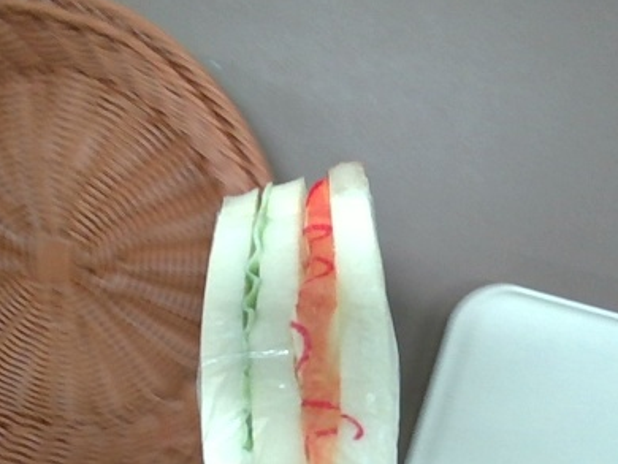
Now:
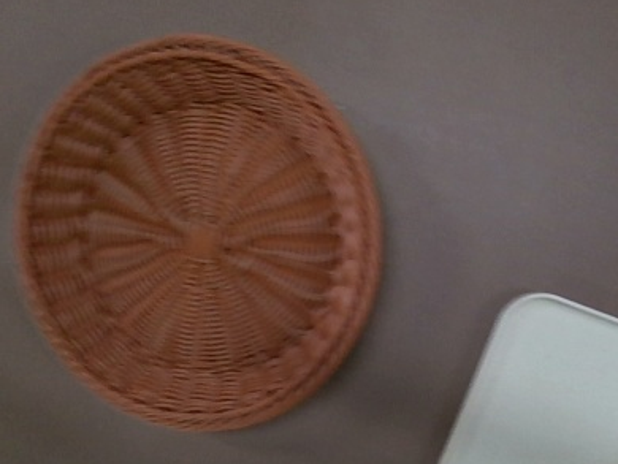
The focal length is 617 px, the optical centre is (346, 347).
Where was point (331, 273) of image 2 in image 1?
hidden
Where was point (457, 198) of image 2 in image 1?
[382, 173]
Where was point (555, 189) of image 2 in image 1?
[505, 150]
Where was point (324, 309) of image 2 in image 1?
hidden
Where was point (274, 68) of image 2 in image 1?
[111, 17]
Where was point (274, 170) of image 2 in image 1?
[138, 158]
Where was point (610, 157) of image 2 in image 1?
[570, 104]
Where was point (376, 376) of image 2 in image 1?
hidden
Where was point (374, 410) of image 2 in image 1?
hidden
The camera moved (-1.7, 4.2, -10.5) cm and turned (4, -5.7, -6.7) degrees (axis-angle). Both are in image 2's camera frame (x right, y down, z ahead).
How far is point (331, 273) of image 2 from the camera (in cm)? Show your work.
Match in image 1: hidden, so can't triangulate
Estimated depth ≈ 48.3 cm
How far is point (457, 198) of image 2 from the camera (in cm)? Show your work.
Match in image 1: (382, 173)
Lens distortion: small
Without the rotation = (382, 173) rotated by (-4, 5.7, 6.7) degrees = (460, 226)
Parallax in y = 226 − 198 = 28 px
Pixels from centre = 226 − 347 = -121 px
Depth = (focal length × move down − pixels from centre × move ahead) / parallax = (617 × 4.2 − (-121) × (-10.5)) / 28 = (2591.4 − 1270.5) / 28 = 1320.9 / 28 = 47.2 cm
